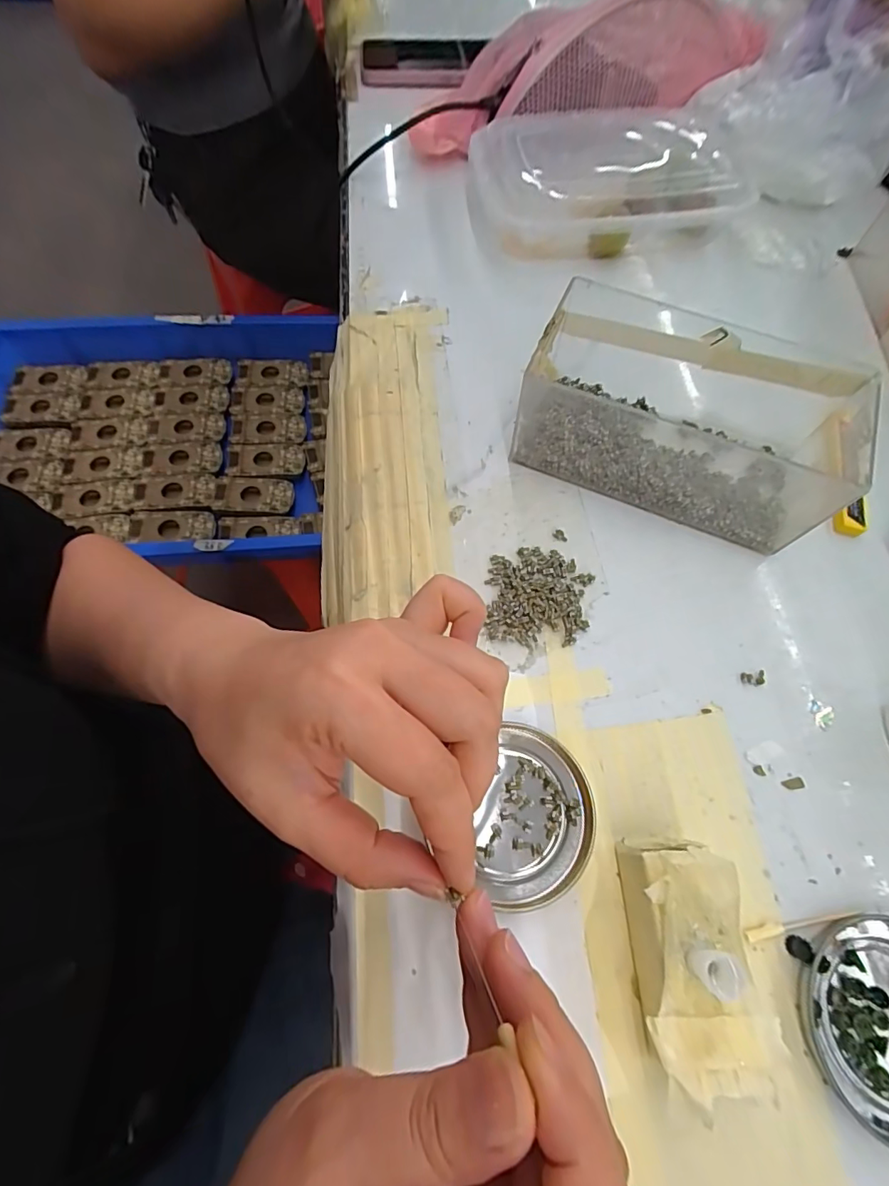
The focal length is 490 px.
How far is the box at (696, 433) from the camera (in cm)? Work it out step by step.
Endpoints: (525, 368), (871, 485)
Real size ~ 22.3 cm
Size in pixels = sqrt((871 - 525)**2 + (485 - 368)**2) = 365 px
Distance = focal length * real size / size in pixels = 490 * 22.3 / 365 = 29.9 cm
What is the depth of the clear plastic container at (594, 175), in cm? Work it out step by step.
Endpoints: (466, 189), (756, 189)
Real size ~ 24.1 cm
Size in pixels = 756 - 466 = 290 px
Distance = focal length * real size / size in pixels = 490 * 24.1 / 290 = 40.7 cm
